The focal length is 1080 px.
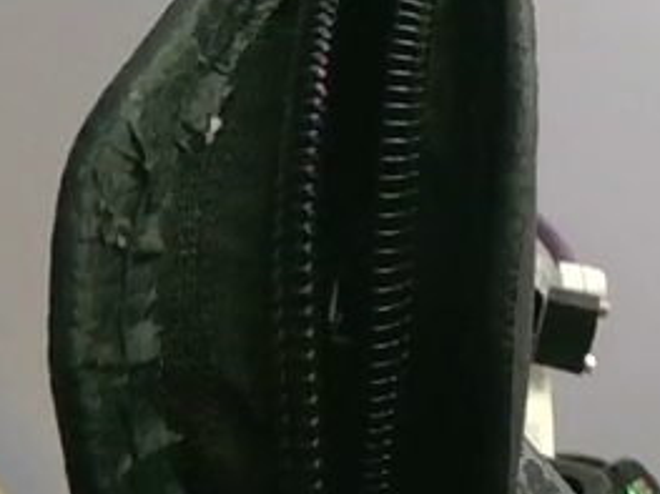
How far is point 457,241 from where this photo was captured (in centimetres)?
8.8

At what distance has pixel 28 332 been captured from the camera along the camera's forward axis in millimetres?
858

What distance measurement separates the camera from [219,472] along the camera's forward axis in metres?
0.087

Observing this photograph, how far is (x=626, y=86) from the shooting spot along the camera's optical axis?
76.1cm

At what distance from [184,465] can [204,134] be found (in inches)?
1.04

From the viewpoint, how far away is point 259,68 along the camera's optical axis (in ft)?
0.291

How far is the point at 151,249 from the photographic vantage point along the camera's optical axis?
86 millimetres

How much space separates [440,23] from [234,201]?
0.023 metres

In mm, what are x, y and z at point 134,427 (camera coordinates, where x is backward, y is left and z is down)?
(-85, 15, 14)

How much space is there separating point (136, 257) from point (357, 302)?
0.018 m

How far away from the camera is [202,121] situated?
0.088m

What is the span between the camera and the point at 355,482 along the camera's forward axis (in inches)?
3.40

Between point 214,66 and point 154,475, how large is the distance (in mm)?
33

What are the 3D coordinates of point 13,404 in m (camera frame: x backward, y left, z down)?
(-0.859, 0.245, 0.124)

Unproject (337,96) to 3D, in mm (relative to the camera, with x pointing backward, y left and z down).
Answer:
(-88, -1, -12)

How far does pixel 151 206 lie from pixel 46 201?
796 mm

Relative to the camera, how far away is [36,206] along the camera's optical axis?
2.811ft
